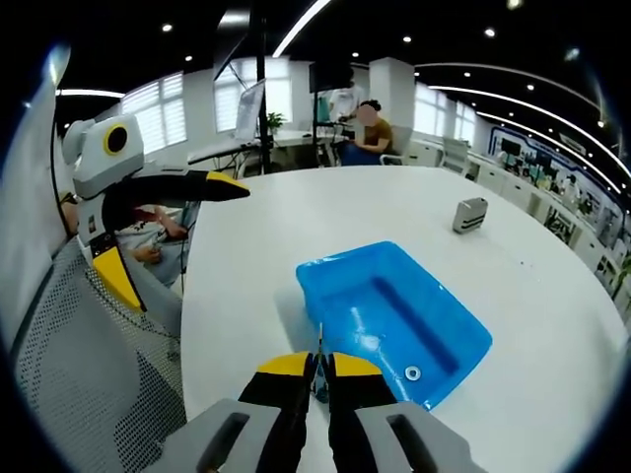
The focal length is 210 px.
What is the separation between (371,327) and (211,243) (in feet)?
0.937

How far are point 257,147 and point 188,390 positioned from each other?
2.415 ft

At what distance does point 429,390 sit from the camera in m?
0.136

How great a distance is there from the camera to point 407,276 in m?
0.213

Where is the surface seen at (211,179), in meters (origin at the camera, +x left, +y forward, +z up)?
(0.101, 0.170, 0.068)

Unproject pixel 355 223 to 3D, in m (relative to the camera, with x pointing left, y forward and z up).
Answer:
(-0.069, 0.381, 0.053)

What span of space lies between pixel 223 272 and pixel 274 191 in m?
0.316

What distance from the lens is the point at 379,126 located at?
1.730 metres

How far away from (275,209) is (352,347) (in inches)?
13.06

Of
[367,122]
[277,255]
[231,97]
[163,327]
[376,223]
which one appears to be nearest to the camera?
[163,327]

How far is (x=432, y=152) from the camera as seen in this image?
8.184ft

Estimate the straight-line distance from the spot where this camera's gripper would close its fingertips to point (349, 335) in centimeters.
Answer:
7.5

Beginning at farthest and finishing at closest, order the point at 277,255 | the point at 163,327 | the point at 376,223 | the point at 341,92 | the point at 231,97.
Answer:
1. the point at 231,97
2. the point at 341,92
3. the point at 376,223
4. the point at 277,255
5. the point at 163,327

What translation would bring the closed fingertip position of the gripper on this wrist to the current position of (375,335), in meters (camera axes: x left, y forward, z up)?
(-0.053, 0.066, -0.022)

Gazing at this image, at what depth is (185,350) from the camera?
168 mm

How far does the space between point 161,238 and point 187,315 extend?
2.463 feet

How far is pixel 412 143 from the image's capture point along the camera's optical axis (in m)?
2.829

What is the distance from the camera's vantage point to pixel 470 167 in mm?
2076

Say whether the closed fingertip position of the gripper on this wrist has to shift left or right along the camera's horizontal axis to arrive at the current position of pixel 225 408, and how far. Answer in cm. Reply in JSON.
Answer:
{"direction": "left", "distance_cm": 3.3}

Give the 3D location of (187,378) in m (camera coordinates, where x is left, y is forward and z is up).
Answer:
(0.125, 0.143, -0.122)

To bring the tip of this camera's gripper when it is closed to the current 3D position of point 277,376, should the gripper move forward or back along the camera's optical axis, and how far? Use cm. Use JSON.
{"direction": "back", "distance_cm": 5.3}

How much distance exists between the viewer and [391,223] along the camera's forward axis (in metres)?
0.387

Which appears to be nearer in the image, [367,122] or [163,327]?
[163,327]

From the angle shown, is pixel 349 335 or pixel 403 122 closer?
pixel 349 335

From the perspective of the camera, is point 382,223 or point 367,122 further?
point 367,122

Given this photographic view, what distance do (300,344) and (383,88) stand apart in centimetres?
415.7

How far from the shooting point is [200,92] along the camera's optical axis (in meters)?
2.582
